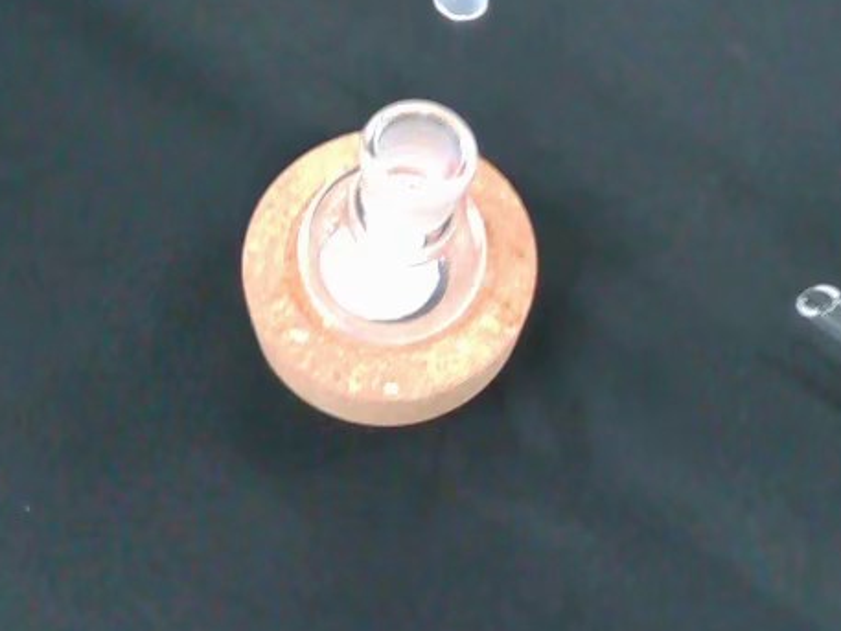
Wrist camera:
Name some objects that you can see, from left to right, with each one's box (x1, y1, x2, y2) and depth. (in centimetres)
1. round cork stand: [243, 134, 537, 427]; 29.2 cm
2. small pear-shaped glass flask: [243, 99, 537, 425]; 29.9 cm
3. clear glass flask: [298, 101, 488, 346]; 29.0 cm

